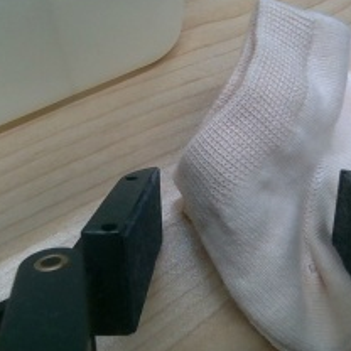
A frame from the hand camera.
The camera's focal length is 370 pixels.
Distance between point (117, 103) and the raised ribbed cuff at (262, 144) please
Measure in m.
around 0.06 meters
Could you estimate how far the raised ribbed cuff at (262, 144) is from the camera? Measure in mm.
around 93 millimeters
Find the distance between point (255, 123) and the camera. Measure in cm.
around 9 centimeters
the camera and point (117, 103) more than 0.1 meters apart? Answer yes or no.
yes
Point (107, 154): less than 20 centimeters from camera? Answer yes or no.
yes
